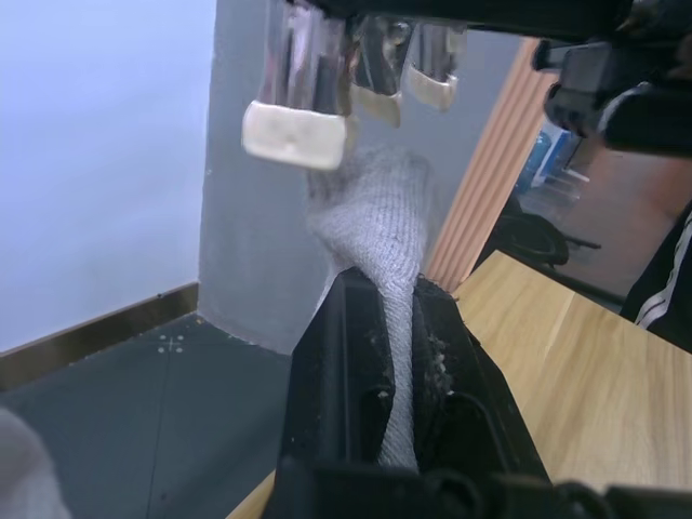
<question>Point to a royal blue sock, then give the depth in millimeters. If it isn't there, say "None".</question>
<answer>None</answer>
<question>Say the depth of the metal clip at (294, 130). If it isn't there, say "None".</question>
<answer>101 millimeters</answer>
